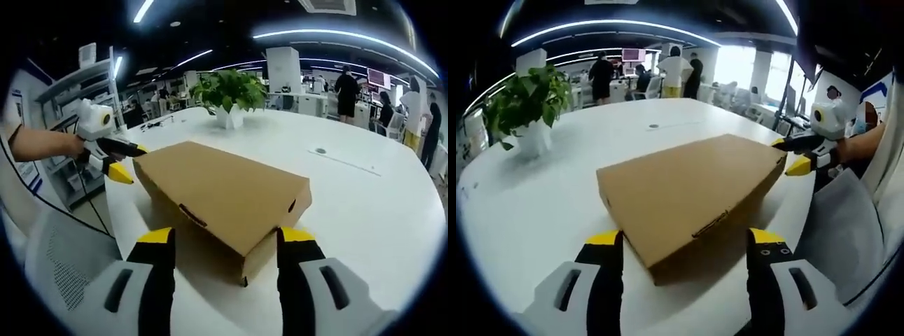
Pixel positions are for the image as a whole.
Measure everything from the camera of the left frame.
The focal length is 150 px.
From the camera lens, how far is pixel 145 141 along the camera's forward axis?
770 mm

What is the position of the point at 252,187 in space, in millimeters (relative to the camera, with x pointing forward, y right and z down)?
(145, 28, 22)

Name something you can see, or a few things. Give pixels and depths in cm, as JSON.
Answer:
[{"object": "white pot", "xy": [229, 119], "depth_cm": 70.3}, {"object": "box", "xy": [224, 185], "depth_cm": 15.1}, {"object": "small round port", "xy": [321, 150], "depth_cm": 43.5}]

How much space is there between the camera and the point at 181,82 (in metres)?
5.880

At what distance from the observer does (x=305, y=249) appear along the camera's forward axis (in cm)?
6.5

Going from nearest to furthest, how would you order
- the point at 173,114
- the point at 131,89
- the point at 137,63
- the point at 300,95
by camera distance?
the point at 173,114 → the point at 300,95 → the point at 137,63 → the point at 131,89

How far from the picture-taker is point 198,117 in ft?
3.628

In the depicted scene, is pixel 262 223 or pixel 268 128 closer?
pixel 262 223

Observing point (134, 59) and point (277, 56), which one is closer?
point (134, 59)

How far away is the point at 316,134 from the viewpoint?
56.4 cm

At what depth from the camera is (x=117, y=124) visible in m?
1.731

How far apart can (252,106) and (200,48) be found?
4.990 metres

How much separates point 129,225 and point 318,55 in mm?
6848

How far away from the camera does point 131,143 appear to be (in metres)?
0.285

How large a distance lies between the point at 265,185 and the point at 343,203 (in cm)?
23.4

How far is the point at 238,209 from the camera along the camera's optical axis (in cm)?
11.6

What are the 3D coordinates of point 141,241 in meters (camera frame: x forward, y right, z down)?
(0.082, -0.059, 0.055)

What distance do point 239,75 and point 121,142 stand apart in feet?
1.883
